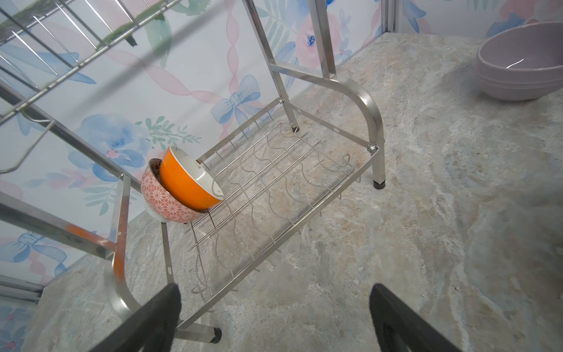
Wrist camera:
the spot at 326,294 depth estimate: 9.7 inches
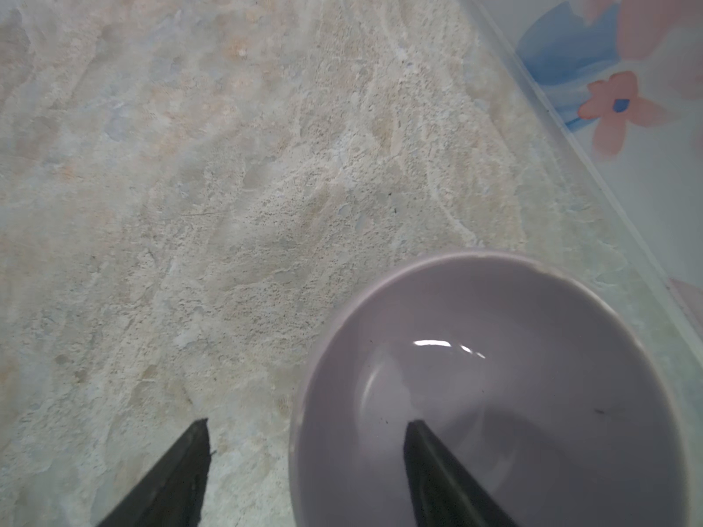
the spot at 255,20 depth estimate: 6.7 inches
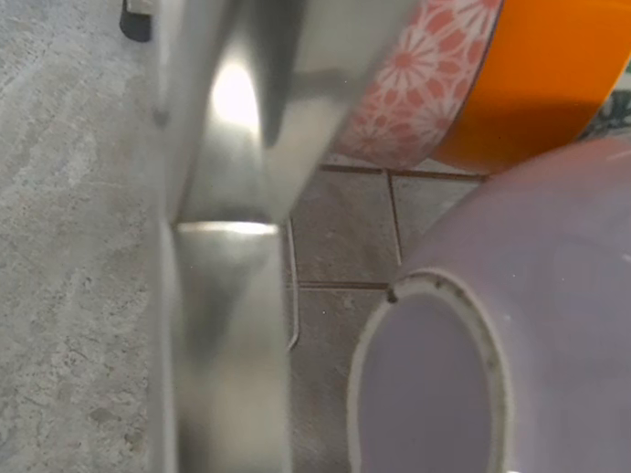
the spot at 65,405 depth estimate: 7.3 inches
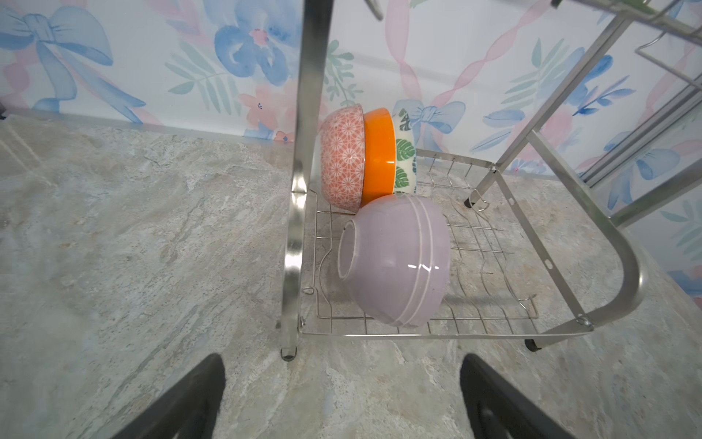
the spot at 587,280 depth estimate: 16.4 inches
